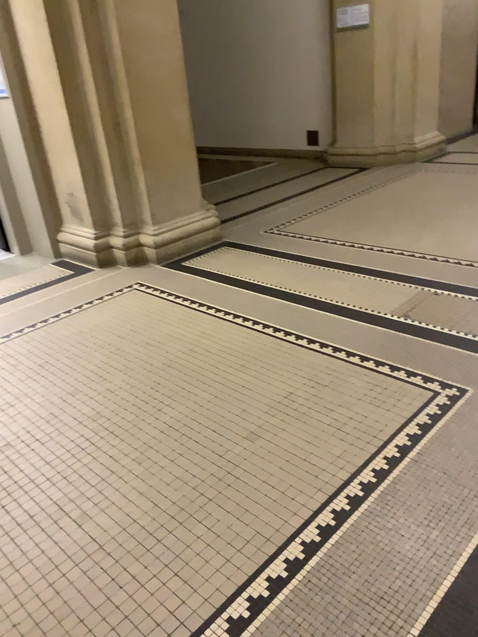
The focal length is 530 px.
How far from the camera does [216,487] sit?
1854 mm

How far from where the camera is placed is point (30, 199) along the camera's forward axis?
452 centimetres

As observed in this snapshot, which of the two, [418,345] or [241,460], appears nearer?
[241,460]

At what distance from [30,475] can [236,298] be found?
1706mm

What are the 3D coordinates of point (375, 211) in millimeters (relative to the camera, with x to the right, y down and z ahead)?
(1220, -885, 4680)

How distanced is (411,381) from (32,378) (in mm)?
1843

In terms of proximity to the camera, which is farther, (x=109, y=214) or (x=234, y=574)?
(x=109, y=214)

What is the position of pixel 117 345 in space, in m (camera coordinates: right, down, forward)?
(-0.67, 0.19, 2.93)

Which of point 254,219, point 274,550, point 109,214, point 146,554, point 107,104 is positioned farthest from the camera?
point 254,219

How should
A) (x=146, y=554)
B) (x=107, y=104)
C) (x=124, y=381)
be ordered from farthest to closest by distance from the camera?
1. (x=107, y=104)
2. (x=124, y=381)
3. (x=146, y=554)

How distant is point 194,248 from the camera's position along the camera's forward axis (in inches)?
169

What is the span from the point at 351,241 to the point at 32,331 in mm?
2403

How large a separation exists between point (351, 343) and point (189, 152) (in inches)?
89.0

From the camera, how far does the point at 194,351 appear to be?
9.14 ft

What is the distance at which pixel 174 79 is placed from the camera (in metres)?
3.94

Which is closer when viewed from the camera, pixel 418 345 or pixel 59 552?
pixel 59 552

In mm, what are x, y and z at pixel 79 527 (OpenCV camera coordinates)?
(-522, 712, 1745)

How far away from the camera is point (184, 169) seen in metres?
4.17

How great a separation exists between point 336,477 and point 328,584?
1.41 feet

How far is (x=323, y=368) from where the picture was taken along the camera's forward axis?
8.18ft

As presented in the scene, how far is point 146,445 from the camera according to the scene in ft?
6.93

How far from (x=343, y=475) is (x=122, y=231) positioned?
2.93 meters

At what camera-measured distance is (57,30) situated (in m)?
3.68
